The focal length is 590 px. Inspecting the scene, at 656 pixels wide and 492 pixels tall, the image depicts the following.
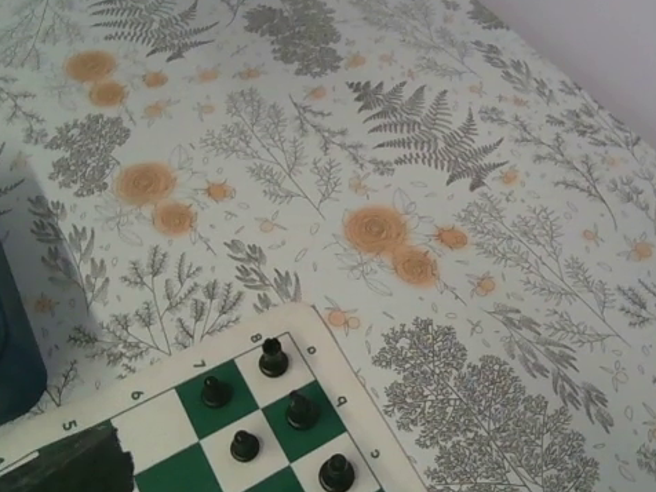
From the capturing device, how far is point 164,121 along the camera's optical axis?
0.490 meters

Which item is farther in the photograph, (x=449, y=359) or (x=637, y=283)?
(x=637, y=283)

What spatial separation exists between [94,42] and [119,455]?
1.716ft

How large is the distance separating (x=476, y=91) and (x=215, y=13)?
259 millimetres

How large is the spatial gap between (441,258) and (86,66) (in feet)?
1.126

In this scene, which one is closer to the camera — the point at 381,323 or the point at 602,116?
the point at 381,323

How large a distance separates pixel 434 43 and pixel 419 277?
0.889 ft

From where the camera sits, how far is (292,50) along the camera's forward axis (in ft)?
1.803

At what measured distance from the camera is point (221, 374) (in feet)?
1.194

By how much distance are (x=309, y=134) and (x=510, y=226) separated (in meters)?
0.178

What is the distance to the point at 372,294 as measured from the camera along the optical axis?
0.398 m

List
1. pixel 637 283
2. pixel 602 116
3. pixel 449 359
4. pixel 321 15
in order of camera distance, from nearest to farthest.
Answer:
pixel 449 359, pixel 637 283, pixel 602 116, pixel 321 15

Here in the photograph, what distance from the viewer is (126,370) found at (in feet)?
1.202

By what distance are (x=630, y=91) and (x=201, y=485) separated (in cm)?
46.4

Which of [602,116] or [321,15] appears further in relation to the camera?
[321,15]

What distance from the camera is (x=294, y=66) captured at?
535 millimetres

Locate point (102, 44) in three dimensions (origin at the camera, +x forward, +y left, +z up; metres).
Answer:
(0.545, 0.195, 0.176)

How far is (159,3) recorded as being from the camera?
585 millimetres

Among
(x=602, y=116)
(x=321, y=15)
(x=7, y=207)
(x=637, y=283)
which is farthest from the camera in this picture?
(x=321, y=15)

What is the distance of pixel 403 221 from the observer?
43.5 centimetres

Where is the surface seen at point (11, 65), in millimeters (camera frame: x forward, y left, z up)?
(524, 260, 150)

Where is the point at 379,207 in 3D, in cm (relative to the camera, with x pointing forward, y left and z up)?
(44.2, -4.0, 2.9)

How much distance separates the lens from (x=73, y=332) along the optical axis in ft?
1.250
